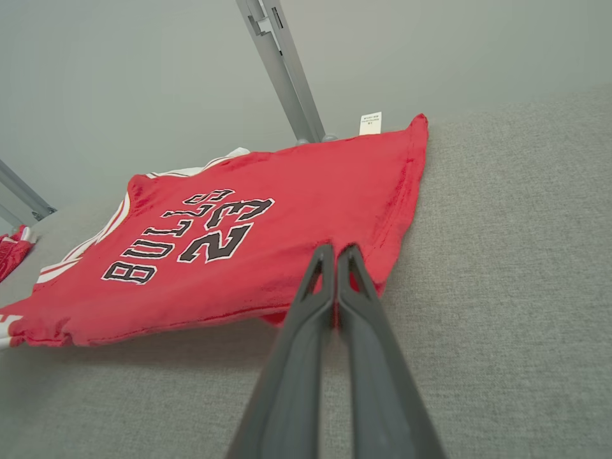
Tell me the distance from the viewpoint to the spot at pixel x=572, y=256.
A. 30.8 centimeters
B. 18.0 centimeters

B

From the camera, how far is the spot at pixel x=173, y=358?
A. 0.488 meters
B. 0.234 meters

B

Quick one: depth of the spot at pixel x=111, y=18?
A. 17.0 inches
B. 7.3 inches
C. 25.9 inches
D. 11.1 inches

C

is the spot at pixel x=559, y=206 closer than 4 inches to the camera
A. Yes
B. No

B

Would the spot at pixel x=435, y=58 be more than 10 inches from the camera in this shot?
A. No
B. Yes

B

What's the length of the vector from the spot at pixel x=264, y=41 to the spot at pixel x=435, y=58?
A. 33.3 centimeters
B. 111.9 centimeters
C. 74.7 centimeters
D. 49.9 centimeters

A

